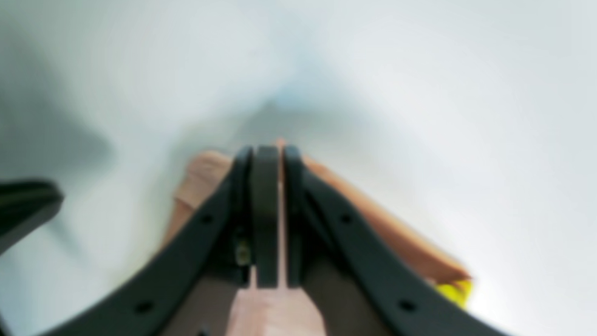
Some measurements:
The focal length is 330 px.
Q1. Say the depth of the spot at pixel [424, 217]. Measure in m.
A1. 0.173 meters

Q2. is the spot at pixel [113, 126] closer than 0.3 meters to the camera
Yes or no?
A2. Yes

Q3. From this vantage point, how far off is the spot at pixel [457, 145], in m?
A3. 0.170 meters

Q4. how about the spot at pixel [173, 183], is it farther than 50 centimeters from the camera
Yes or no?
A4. No

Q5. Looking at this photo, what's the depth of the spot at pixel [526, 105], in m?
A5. 0.163 meters

